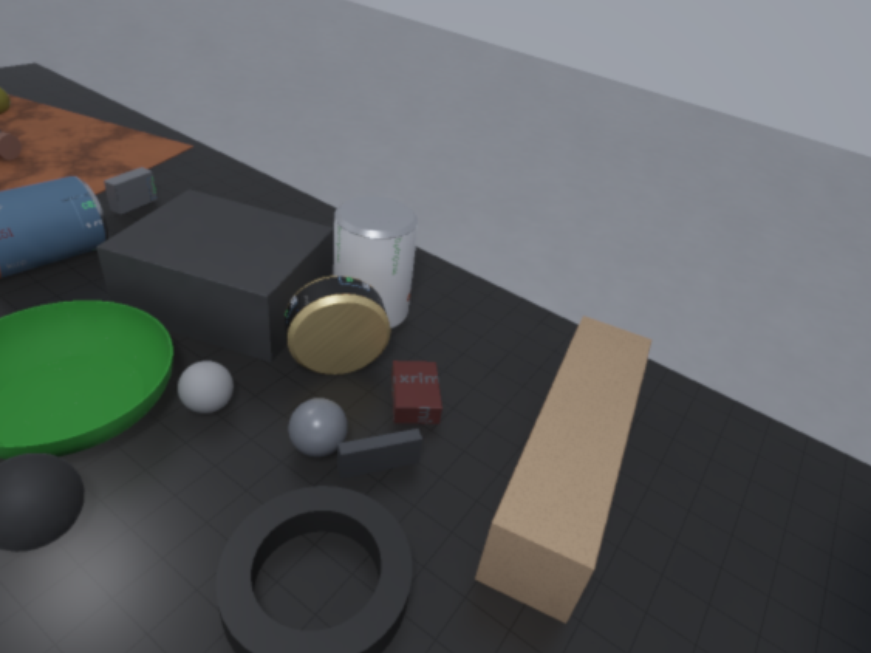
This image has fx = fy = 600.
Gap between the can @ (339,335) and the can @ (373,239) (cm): 1.8 cm
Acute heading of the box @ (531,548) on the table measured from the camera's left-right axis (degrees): 65°
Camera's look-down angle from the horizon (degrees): 38°
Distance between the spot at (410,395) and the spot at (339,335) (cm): 7.6 cm
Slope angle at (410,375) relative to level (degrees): 0°
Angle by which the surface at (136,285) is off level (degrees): 90°
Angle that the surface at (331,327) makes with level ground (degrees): 90°
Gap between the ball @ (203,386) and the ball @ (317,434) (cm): 5.6 cm
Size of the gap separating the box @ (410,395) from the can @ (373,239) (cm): 5.9 cm
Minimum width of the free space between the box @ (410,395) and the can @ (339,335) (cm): 1.3 cm
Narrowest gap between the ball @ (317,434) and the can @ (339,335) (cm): 5.2 cm
